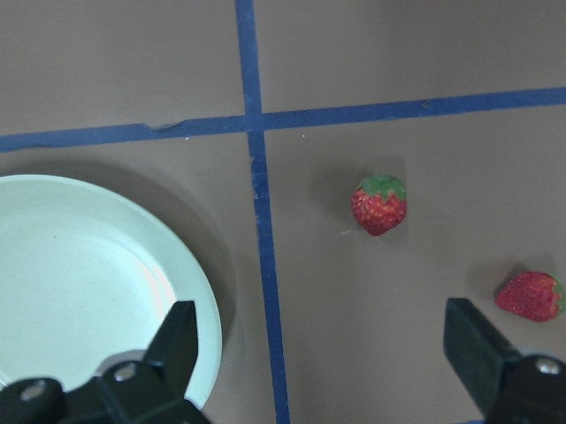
In this image, the depth of the plate at x=79, y=283 is roughly 255 millimeters.
The surface at x=129, y=381 and the surface at x=188, y=111 differ in depth, and the closer of them is the surface at x=129, y=381.
The estimated depth of the surface at x=2, y=240 from the camera is 243 millimeters.
From the viewpoint of this photo, the surface at x=340, y=152 is 246 millimeters away.
In camera coordinates, the surface at x=233, y=366 has a depth of 283 millimeters.
Relative to the camera, the surface at x=290, y=204 sits at a depth of 254 millimeters.
